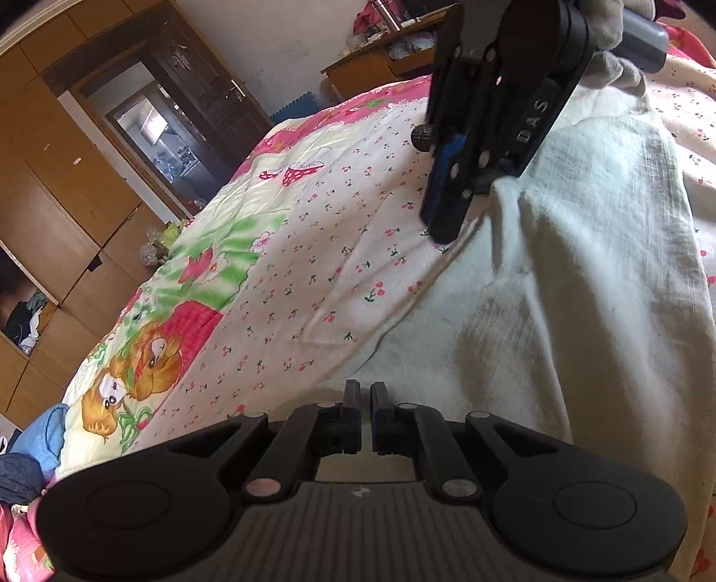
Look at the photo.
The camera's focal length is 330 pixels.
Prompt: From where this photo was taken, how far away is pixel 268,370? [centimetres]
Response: 27.8

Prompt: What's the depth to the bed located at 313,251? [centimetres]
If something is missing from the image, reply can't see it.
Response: 36.6

